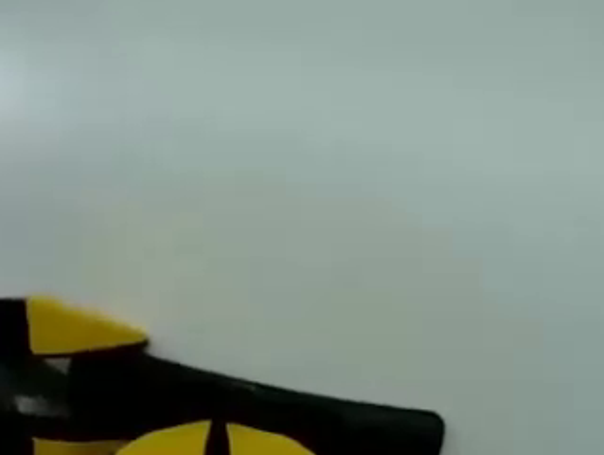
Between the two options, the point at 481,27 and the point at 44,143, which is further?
the point at 44,143

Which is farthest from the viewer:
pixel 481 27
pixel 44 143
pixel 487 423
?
pixel 44 143

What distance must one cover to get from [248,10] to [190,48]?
0.036 meters

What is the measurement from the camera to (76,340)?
111 millimetres

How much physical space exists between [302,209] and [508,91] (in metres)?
0.094

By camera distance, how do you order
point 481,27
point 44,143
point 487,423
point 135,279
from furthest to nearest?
point 44,143
point 135,279
point 481,27
point 487,423

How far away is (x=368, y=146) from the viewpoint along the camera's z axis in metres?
0.148

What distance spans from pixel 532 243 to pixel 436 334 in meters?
0.046

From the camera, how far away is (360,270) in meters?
0.141

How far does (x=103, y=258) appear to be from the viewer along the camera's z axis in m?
0.179

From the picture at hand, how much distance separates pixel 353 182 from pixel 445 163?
3.5 cm

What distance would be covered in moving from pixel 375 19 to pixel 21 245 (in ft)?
0.775

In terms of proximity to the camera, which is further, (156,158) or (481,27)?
(156,158)

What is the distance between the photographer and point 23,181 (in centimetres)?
21.5

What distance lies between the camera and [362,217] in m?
0.144

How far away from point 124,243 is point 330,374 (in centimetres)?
11.2

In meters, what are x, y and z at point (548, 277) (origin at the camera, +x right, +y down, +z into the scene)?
(0.086, 0.017, 0.119)

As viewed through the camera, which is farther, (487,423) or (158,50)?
(158,50)

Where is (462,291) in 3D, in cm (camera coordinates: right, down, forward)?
(5.6, 2.1, 12.8)

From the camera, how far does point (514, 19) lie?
13.5 centimetres

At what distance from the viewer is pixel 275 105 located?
163 mm

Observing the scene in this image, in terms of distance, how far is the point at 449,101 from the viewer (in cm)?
14.0

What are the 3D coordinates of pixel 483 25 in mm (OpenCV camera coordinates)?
(80, -81, 140)
